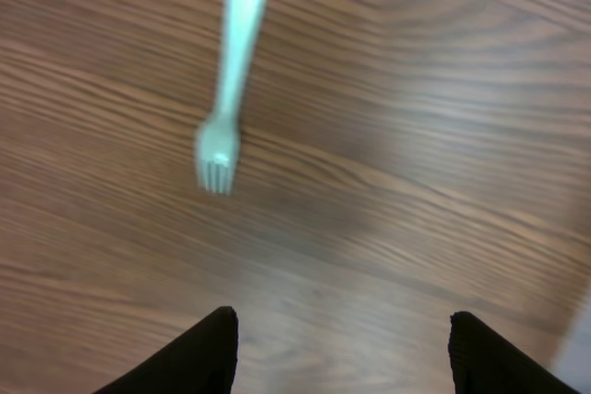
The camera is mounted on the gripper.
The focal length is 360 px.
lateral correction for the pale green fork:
left by 0.09 meters
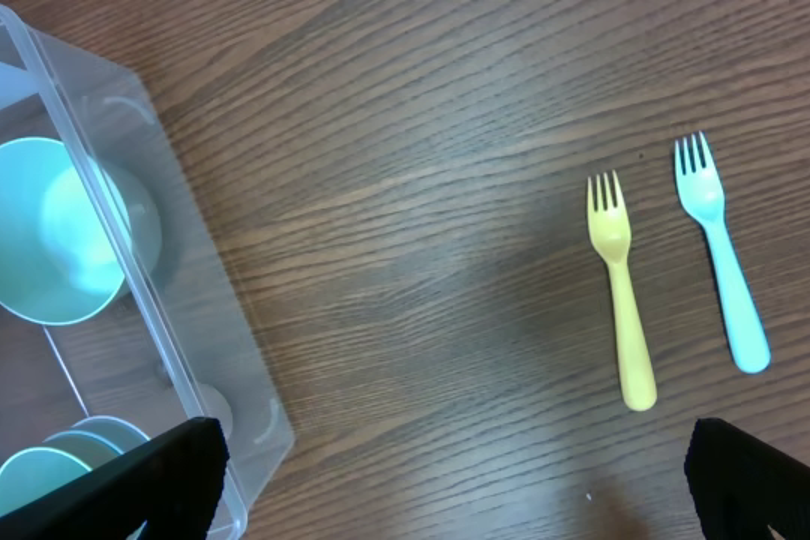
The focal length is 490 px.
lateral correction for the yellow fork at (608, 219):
right by 0.10 meters
